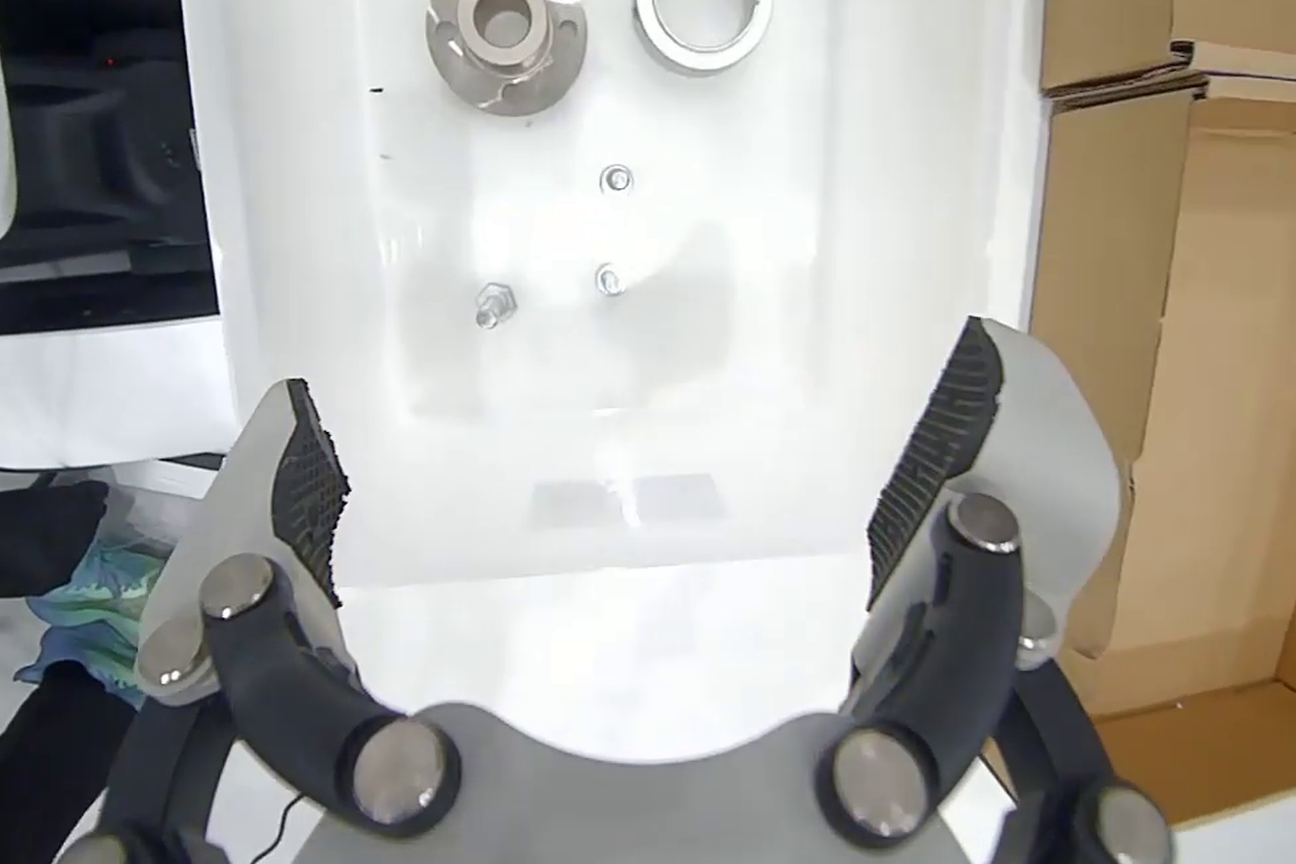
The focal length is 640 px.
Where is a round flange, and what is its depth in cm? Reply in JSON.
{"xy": [504, 17], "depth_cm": 21.1}
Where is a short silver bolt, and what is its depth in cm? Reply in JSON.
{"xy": [498, 305], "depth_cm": 25.0}
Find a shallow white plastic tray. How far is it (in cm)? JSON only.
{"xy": [834, 198], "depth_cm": 25.4}
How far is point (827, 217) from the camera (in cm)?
25.6
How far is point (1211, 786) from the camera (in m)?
0.280
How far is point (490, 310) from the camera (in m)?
0.250
